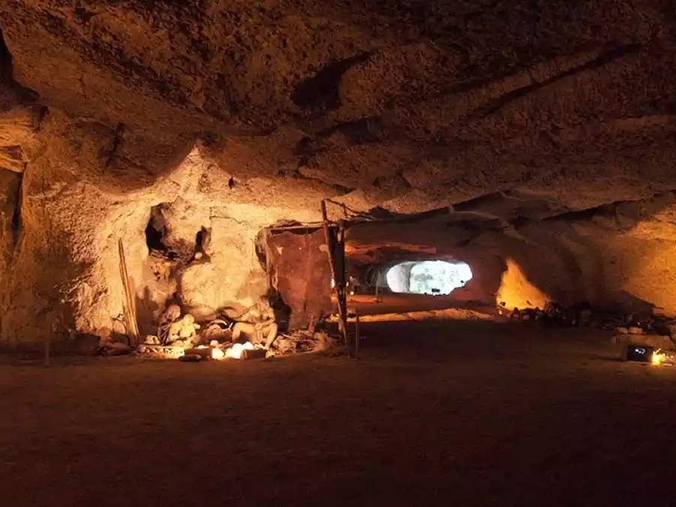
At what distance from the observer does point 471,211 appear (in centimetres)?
1133

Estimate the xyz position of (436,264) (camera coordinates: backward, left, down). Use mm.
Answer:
(-31073, -5702, 629)

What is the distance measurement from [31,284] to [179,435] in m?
4.80

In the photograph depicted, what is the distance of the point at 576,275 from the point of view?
12.9m

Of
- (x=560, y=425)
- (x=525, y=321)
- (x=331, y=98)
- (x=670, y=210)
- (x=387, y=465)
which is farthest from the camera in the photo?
(x=525, y=321)

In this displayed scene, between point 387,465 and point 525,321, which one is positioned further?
point 525,321

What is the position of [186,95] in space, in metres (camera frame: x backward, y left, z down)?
(-5.33, 1.51, -1.58)

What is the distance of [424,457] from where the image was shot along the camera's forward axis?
11.5 ft

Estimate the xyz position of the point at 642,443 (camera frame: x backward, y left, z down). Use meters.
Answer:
(-3.91, -2.22, 1.38)

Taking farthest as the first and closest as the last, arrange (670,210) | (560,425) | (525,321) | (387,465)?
(525,321) > (670,210) > (560,425) > (387,465)

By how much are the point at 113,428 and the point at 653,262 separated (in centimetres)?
1009

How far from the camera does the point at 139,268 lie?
342 inches

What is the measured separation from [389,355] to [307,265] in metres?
3.05

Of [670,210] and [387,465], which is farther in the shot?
[670,210]

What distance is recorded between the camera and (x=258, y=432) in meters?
4.02

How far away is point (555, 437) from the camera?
3.99 meters

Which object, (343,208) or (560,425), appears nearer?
(560,425)

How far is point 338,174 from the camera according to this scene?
7297mm

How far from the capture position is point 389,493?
2.92 m

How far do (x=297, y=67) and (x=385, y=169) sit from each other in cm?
256

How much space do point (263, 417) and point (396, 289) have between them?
26.0 metres

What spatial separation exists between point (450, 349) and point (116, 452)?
6139 mm

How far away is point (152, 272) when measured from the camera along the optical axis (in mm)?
9002
